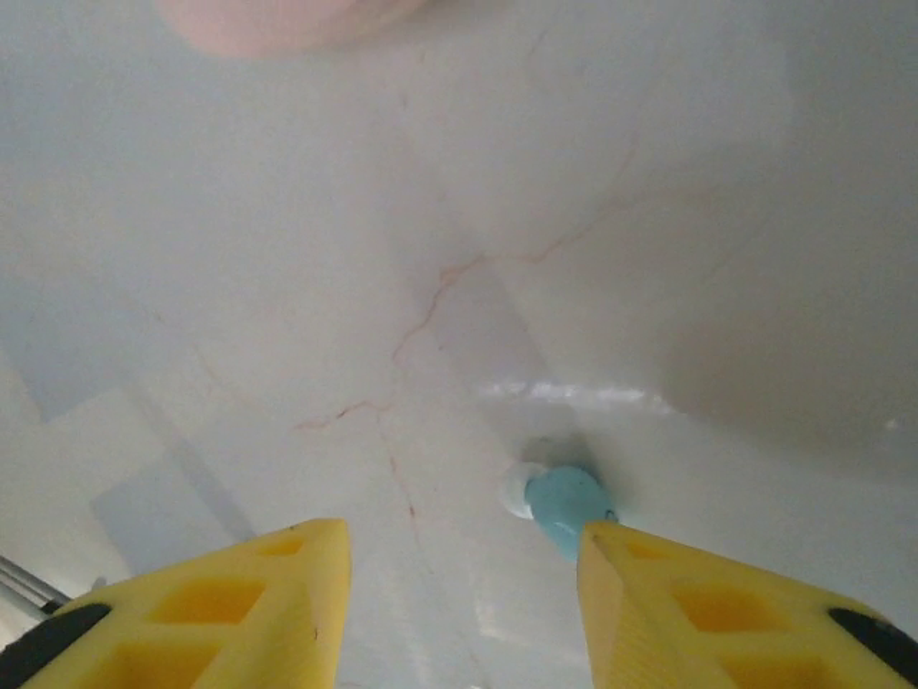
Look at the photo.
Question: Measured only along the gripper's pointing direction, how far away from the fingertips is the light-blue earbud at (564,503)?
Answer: 0.8 inches more.

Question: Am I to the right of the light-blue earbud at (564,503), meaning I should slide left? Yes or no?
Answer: No

